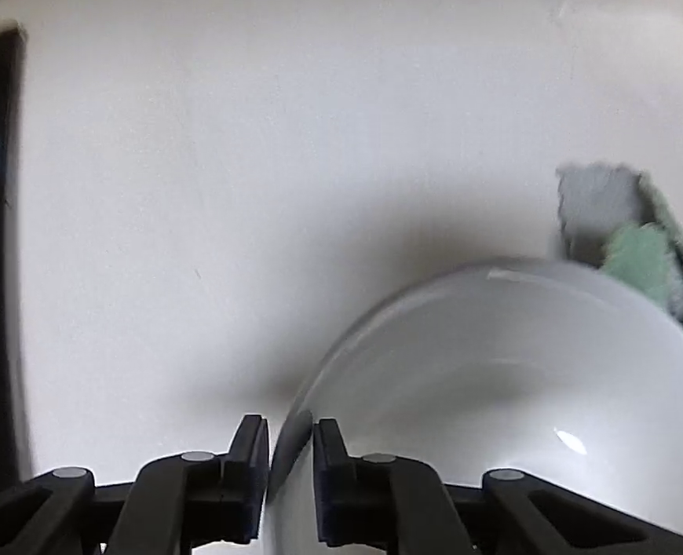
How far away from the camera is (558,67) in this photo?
1.077ft

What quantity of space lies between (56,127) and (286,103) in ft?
0.39

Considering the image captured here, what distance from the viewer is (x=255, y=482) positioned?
101 millimetres

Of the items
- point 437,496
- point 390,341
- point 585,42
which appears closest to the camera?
point 437,496

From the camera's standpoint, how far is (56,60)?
290mm

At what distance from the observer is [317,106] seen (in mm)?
290

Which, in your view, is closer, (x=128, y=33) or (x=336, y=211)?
(x=336, y=211)

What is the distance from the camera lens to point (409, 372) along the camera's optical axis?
0.17 m

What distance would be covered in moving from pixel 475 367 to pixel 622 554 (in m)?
0.11

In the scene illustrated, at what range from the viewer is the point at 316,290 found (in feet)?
0.81

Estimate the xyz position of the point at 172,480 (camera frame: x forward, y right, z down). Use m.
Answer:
(0.088, -0.027, 0.033)

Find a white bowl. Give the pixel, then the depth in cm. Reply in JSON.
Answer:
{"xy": [530, 411], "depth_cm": 18.5}

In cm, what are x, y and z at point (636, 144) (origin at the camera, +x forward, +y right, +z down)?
(30.8, 17.3, -7.8)

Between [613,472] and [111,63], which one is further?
[111,63]

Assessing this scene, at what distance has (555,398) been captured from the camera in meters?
0.18

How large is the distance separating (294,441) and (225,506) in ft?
0.15

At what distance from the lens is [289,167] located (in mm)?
272

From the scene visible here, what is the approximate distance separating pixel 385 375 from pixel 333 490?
0.235 ft
